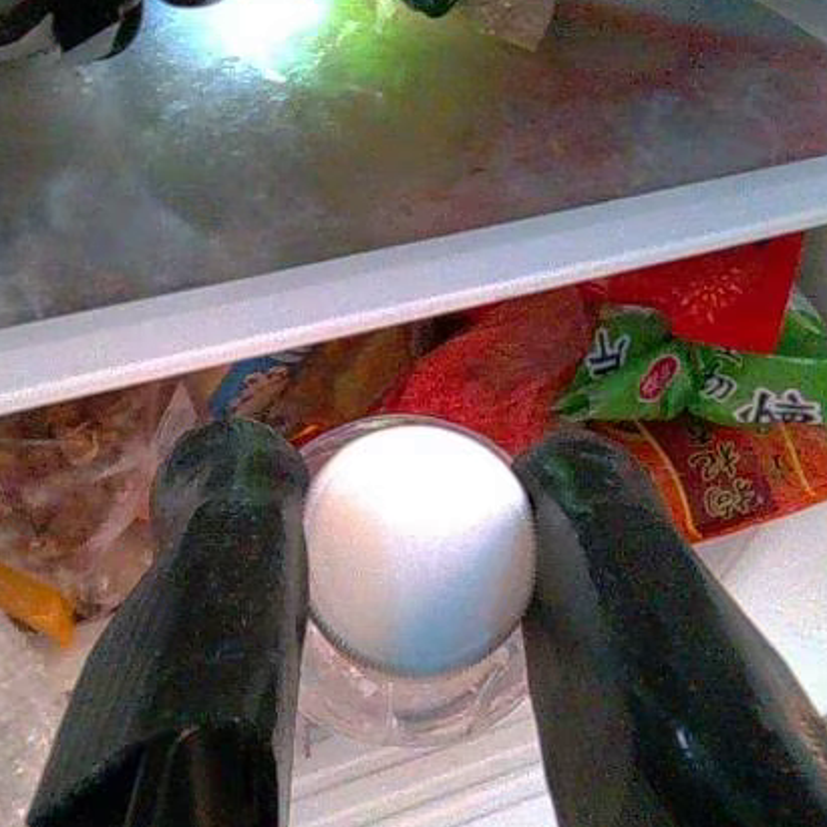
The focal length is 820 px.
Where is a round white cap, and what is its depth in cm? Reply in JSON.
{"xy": [419, 522], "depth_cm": 9.1}
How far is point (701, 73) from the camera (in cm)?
34.3
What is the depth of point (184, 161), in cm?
29.8
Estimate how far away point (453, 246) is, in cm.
26.7
